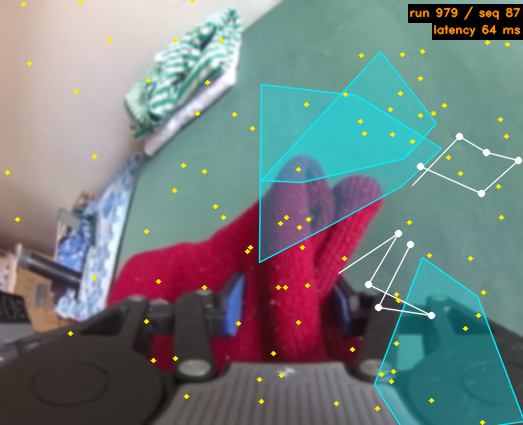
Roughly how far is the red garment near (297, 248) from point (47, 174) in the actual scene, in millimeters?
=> 1047
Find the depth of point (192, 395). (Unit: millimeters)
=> 51
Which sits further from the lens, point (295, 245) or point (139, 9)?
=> point (139, 9)
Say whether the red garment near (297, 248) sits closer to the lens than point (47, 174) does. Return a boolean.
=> true
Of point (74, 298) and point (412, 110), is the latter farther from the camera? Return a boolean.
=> false
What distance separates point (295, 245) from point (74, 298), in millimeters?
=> 926
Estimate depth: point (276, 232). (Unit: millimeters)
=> 116
